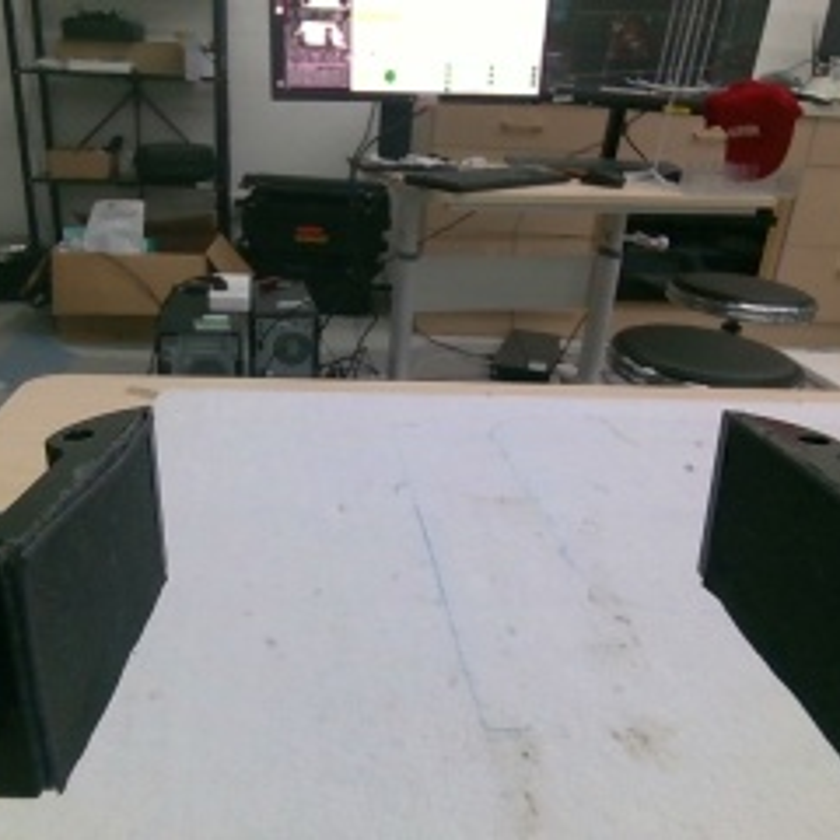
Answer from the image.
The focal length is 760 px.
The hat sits 1.57 m from the camera.
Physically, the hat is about 0.19 m in length.
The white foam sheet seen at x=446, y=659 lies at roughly 0.24 m from the camera.
